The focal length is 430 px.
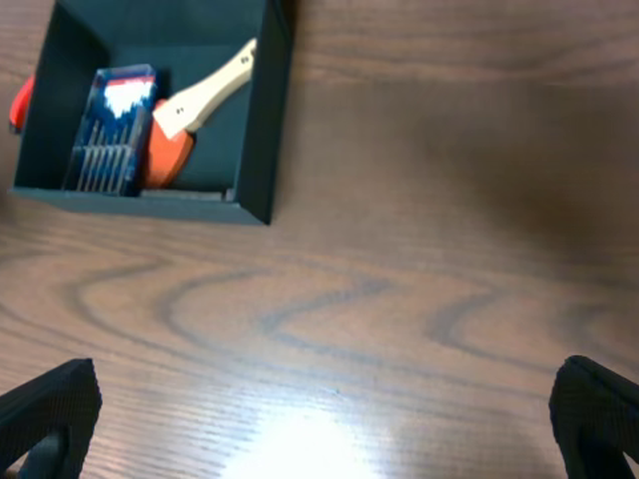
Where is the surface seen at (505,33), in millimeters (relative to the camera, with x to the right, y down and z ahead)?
(162, -180, 381)

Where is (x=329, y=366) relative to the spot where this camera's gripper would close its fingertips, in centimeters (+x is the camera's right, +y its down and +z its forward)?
(1.2, 6.7, 25.2)

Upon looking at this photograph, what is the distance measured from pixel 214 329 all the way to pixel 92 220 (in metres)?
0.165

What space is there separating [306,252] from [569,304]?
8.09 inches

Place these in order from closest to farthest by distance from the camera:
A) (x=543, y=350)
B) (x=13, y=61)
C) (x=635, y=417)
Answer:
(x=635, y=417) < (x=543, y=350) < (x=13, y=61)

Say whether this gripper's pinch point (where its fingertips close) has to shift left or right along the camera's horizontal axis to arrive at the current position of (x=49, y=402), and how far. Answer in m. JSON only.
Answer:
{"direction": "left", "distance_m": 0.044}

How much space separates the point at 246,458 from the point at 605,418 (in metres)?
0.319

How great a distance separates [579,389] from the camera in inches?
3.39

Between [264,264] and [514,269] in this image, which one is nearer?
[514,269]

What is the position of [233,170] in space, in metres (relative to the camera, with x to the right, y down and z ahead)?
(-0.079, -0.063, 0.391)

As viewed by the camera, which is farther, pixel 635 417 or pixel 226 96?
pixel 226 96

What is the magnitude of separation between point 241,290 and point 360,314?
0.337 feet

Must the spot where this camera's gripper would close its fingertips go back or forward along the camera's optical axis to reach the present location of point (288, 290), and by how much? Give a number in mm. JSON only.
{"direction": "forward", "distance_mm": 269}

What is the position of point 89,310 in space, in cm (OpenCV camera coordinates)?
(-21.1, 6.6, 38.7)

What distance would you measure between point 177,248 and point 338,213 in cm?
14.9

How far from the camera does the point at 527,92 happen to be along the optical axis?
1.209 feet

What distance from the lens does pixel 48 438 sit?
76 millimetres

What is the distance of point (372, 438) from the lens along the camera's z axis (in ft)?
1.090

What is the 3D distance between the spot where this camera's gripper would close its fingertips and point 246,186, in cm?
24.4

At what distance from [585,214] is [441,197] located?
4.28 inches

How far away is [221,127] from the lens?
40.1cm

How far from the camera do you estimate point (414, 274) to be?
35.2cm

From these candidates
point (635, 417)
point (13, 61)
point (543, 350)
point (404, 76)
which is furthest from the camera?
point (13, 61)

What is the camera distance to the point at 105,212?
1.272 ft

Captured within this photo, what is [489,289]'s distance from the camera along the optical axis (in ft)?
1.121

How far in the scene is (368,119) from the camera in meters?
0.384

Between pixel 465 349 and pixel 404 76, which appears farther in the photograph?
pixel 404 76
